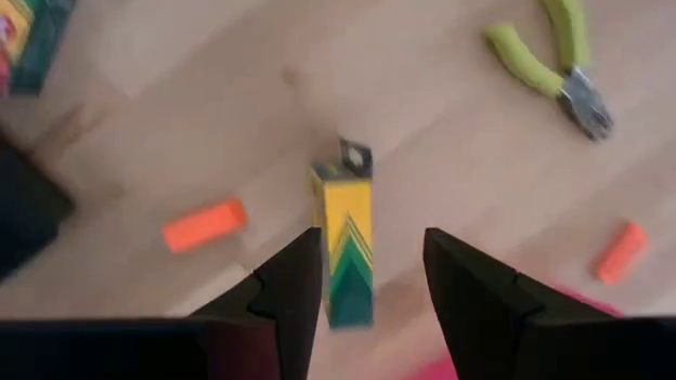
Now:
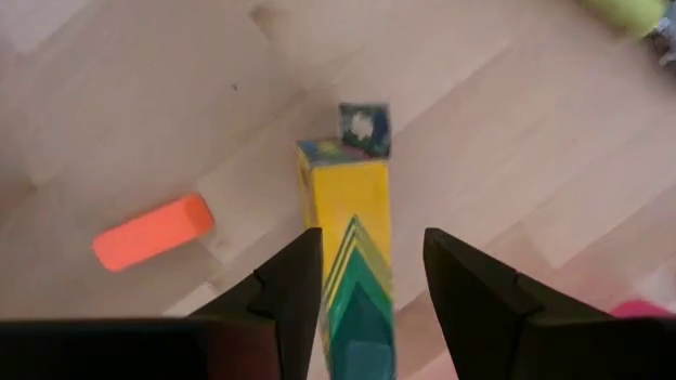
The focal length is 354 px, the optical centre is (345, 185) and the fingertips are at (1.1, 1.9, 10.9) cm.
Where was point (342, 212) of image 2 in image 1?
[341, 213]
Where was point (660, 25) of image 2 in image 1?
[561, 90]
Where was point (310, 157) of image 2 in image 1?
[321, 177]
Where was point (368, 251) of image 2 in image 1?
[358, 240]
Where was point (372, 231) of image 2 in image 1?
[360, 227]
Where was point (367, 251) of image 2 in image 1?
[358, 239]
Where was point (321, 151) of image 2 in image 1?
[327, 170]
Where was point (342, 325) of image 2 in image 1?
[340, 286]
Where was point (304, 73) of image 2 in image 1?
[317, 116]
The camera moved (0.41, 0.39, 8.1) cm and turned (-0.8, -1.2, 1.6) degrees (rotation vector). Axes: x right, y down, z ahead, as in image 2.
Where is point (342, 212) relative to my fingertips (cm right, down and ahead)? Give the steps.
In image 1: (341, 213)
Lens distortion: small
Without the rotation = (341, 213) rotated by (0.8, 1.2, -1.6) degrees = (349, 208)
Disparity in x = 349 − 342 = 7 px, too small to triangulate
Depth by eye ≈ 13.0 cm
Right of the camera = (x − centre x) × depth ÷ focal length = (342 − 345) × 13.0 ÷ 354 = -0.1 cm
Down from the camera = (y − centre y) × depth ÷ focal length = (212 − 185) × 13.0 ÷ 354 = 1.0 cm
From the fingertips = (right, down, depth) − fingertips = (-0.1, 1.0, 13.0) − (1.1, 1.9, 10.9) = (-1.2, -0.9, 2.1) cm
Would the fingertips close on that exact spot? no
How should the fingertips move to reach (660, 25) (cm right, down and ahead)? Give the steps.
In image 1: (561, 90)
Lens distortion: small
Without the rotation = (561, 90) rotated by (0.8, 1.2, -1.6) degrees = (569, 77)
Disparity in x = 569 − 660 = -91 px
Pixels from centre = 569 − 345 = 224 px
Depth = (focal length × move right − pixels from centre × move ahead) ÷ disparity = (354 × 0.41 − 224 × 8.1) ÷ (-91) = (145.14 − 1814.4) ÷ (-91) = -1669.26 ÷ (-91) = 18.3 cm
Right of the camera ≈ 16.5 cm
Down from the camera ≈ -8.3 cm
From the fingertips = (right, down, depth) − fingertips = (16.5, -8.3, 18.3) − (1.1, 1.9, 10.9) = (15.4, -10.2, 7.4) cm
Would the fingertips close on that exact spot? no
